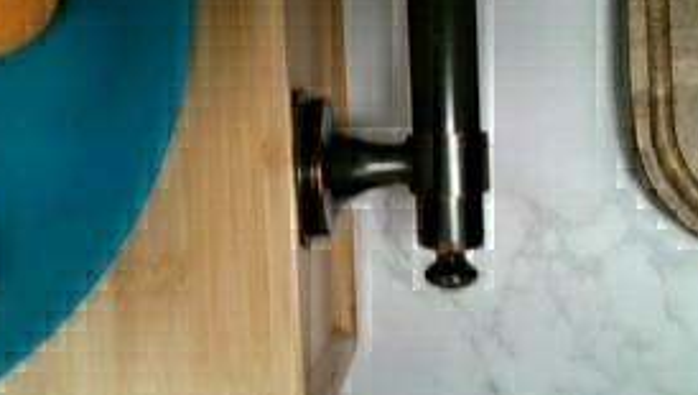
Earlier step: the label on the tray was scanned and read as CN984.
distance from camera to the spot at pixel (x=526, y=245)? Estimated at 13 inches.
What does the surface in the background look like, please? White with grey marble-like veining
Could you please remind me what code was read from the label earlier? CN984
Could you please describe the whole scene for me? A light wooden piece with a dark metal bar handle on its side sits over a pale, marbled surface. On the left, part of a round blue item rests on the wood, with a bit of something orange at the top corner. On the right, the rounded corner of a brown, wood-like item with a groove along its edge is partly in view.
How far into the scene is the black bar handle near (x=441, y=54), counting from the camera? It's roughly 9 inches from the lens.
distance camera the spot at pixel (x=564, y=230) 13 inches, roughly.
